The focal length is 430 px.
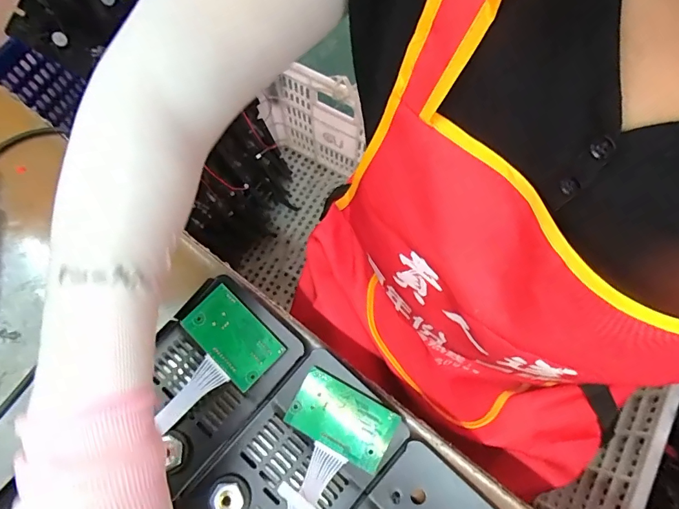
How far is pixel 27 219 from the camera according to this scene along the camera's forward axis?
1.293 ft

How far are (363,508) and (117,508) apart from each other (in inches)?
6.92

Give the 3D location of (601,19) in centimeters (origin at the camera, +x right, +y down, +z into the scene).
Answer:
(9.9, -8.9, 16.3)

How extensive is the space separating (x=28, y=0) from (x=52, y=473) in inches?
46.75

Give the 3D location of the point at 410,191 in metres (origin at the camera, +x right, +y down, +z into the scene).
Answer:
(0.047, -0.041, 0.283)

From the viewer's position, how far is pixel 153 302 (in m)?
0.24

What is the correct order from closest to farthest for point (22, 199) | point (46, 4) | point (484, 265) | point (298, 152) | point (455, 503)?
1. point (484, 265)
2. point (455, 503)
3. point (22, 199)
4. point (46, 4)
5. point (298, 152)

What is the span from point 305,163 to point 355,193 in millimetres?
977

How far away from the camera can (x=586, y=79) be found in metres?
0.18

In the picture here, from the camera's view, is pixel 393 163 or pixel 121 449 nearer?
pixel 121 449

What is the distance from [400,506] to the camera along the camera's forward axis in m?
0.31

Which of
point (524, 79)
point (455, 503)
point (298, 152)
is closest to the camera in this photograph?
point (524, 79)

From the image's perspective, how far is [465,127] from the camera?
0.739 ft

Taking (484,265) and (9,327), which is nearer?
(484,265)

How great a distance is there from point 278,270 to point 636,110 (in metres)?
1.05

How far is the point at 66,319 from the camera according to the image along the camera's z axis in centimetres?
21.8

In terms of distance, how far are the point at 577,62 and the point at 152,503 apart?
0.28m

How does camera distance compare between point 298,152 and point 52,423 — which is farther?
point 298,152

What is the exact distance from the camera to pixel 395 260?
0.34m

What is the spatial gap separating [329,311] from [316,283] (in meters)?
0.03

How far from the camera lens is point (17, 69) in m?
1.05

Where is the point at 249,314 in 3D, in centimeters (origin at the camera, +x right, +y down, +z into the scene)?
(-7.1, 4.7, 33.7)

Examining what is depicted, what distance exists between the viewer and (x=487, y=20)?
0.18m
